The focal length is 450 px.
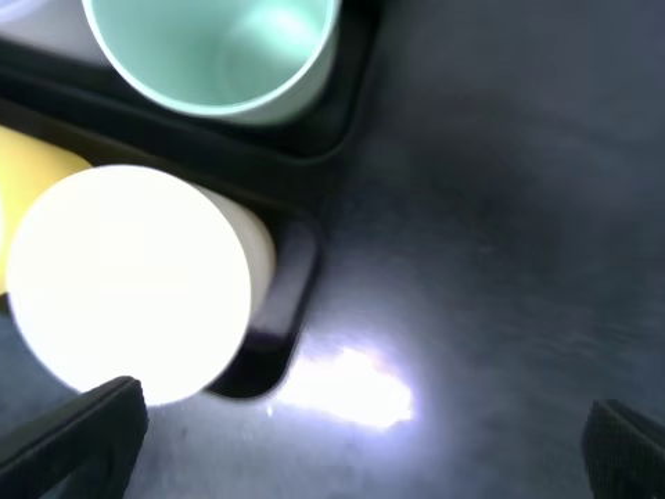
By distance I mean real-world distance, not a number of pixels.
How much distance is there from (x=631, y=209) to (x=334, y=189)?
0.142 meters

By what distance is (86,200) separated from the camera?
0.139 metres

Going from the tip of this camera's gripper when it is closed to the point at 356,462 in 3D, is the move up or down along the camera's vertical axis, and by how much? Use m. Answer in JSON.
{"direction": "down", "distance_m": 0.082}

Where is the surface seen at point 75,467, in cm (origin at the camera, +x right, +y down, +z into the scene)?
(-4.3, 3.7, 7.8)

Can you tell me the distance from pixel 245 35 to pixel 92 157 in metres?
0.091

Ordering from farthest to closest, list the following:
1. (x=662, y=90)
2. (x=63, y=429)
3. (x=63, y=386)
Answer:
(x=63, y=386) → (x=662, y=90) → (x=63, y=429)

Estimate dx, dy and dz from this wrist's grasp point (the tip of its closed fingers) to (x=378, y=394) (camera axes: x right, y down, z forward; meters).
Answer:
(0.016, 0.044, 0.133)

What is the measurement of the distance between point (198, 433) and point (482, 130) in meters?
0.209

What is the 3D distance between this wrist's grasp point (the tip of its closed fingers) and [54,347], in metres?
0.101

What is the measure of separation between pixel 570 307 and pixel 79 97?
25.5 cm

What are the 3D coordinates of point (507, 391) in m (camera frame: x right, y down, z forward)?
(0.089, 0.072, 0.223)

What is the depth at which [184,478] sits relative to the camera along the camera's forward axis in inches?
9.70

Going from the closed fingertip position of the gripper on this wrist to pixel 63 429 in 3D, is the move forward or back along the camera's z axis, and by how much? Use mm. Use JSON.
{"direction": "back", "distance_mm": 22}

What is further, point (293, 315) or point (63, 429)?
point (293, 315)

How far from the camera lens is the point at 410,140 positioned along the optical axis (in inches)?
8.21

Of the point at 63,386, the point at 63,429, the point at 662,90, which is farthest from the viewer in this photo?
the point at 63,386

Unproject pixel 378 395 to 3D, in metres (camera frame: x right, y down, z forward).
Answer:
(0.024, 0.075, 0.230)

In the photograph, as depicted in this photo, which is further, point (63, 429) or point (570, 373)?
point (570, 373)

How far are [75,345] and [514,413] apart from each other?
198 millimetres

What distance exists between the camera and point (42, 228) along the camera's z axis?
0.460 feet

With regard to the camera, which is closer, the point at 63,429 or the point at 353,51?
the point at 63,429

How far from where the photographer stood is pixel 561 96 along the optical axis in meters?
0.200

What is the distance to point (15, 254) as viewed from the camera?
14.0 centimetres

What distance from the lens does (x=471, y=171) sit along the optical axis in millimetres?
208

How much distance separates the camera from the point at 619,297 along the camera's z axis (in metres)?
0.211

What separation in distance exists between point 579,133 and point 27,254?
22.1 cm

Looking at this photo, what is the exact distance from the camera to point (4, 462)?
64 millimetres
